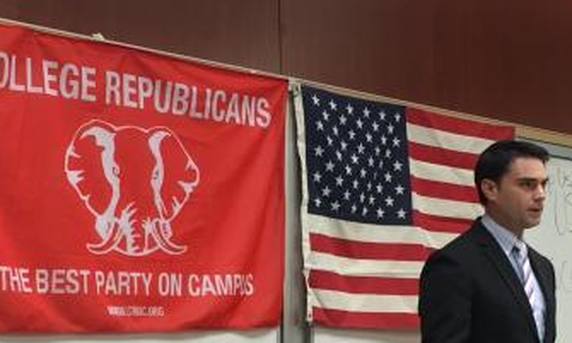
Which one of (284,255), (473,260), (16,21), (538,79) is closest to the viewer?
(473,260)

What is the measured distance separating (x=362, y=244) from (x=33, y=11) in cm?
170

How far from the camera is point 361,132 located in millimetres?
5077

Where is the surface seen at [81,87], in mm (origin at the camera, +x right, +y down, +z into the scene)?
(-652, -267, 4067)

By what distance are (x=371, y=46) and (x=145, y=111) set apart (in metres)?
1.32

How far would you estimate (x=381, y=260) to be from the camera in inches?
202

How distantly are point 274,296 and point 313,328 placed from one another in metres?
0.28

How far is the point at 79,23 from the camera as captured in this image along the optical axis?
13.6ft

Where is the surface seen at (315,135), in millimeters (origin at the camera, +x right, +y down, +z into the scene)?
(108, -134, 4877)

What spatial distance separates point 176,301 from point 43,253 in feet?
1.87

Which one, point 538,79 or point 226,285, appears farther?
point 538,79

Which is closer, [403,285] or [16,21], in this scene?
[16,21]

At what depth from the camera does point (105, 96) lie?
4137 mm

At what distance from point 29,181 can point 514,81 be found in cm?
288

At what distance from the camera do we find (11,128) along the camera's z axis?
3852 mm

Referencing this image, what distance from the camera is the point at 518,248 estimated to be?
136 inches

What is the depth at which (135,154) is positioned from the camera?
422 cm

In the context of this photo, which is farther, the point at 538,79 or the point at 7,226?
the point at 538,79

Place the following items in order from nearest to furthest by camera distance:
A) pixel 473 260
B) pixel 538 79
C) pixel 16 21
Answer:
1. pixel 473 260
2. pixel 16 21
3. pixel 538 79

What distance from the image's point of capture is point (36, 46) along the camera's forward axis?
3.94m

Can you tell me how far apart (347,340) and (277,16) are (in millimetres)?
1278

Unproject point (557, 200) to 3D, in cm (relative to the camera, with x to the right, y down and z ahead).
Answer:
(128, 14, 618)

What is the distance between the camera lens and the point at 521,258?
3.46m
